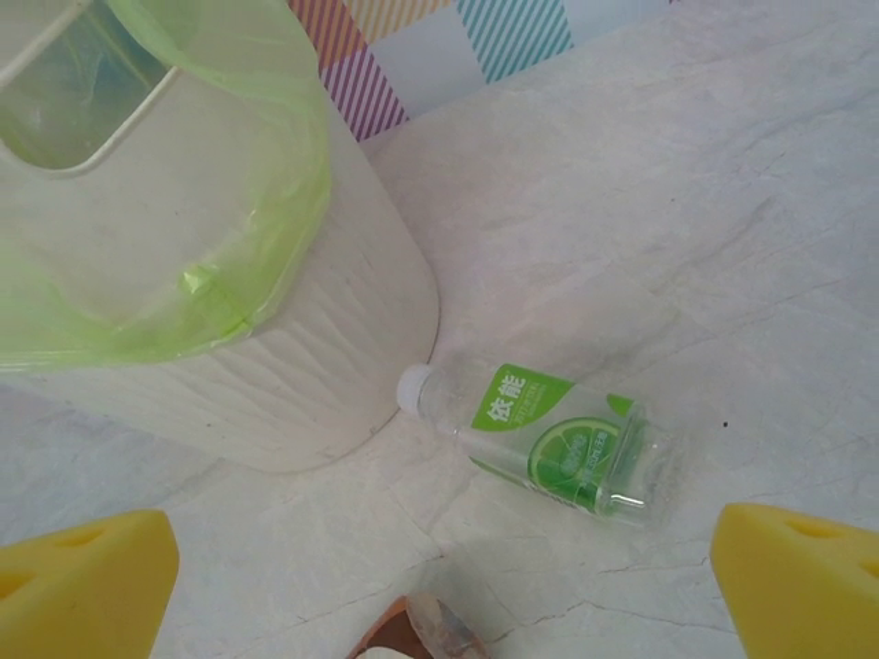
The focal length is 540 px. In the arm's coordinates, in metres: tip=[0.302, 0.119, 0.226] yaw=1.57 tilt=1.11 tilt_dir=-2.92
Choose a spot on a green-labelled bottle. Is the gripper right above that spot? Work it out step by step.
Green-labelled bottle: pixel (550, 440)
Going straight down, the gripper lands at: (624, 640)
Offset right in the image ≈ -0.011 m
Offset up in the image ≈ 0.081 m
Image right, in the arm's axes = (cos(yaw), sin(yaw)) = (cos(1.57), sin(1.57)) = (0.001, 1.000)
Image up, in the arm's axes = (-sin(yaw), cos(yaw)) = (-1.000, 0.001)
Move = offset right * image right + offset up * image up = -0.011 * (0.001, 1.000) + 0.081 * (-1.000, 0.001) = (-0.081, -0.011) m
Target = tip + move = (0.302, 0.119) + (-0.081, -0.011) = (0.221, 0.108) m
Length of the move = sqrt((-0.081)^2 + (-0.011)^2) = 0.082 m
Lined up (within 0.02 m)? 0.082 >= 0.02, so no
